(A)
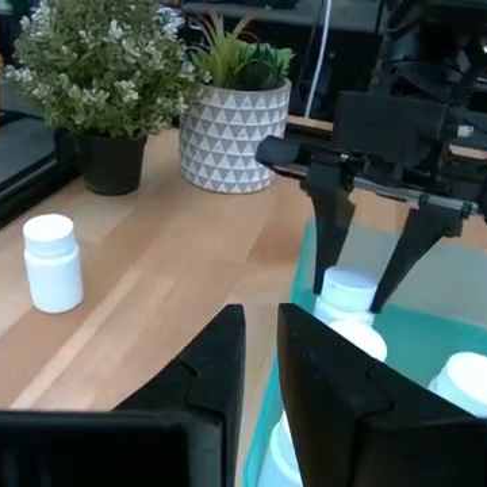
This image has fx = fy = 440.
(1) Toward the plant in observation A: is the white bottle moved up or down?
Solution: up
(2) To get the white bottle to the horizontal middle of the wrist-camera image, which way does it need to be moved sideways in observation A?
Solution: right
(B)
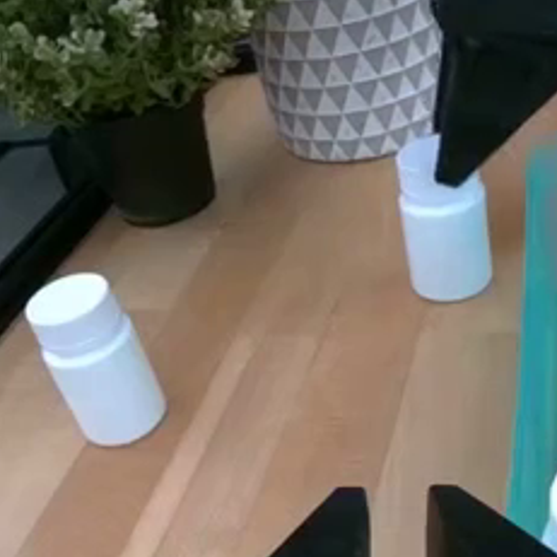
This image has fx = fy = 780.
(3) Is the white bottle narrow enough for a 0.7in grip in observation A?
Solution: no
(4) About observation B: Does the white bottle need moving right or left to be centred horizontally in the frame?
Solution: right
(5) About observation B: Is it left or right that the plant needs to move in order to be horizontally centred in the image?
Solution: right
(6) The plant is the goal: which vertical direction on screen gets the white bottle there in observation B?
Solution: up
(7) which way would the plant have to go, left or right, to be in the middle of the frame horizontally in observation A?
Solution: right
